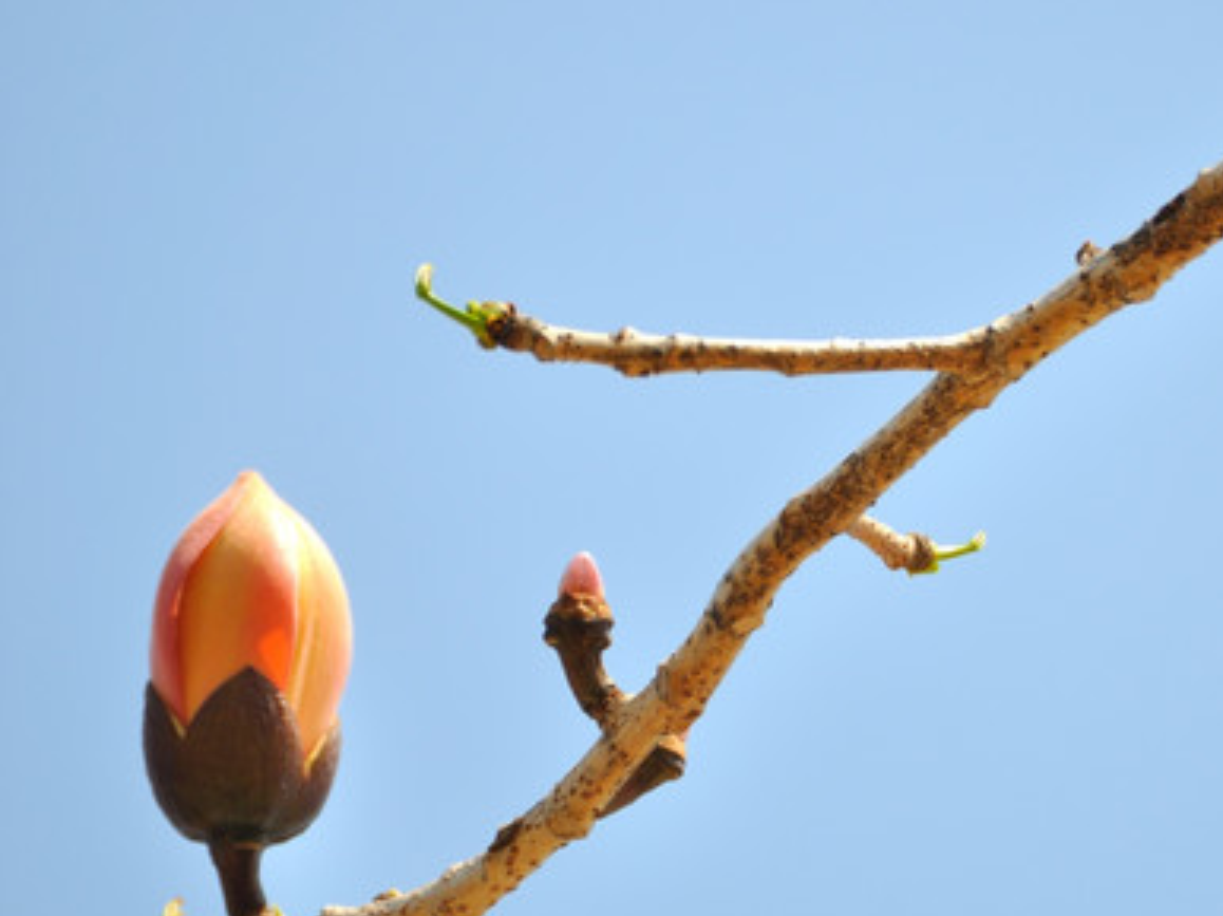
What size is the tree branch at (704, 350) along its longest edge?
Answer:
about 80 millimetres
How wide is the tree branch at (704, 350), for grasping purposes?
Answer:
about 5 millimetres
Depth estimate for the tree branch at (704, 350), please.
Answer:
about 423 millimetres
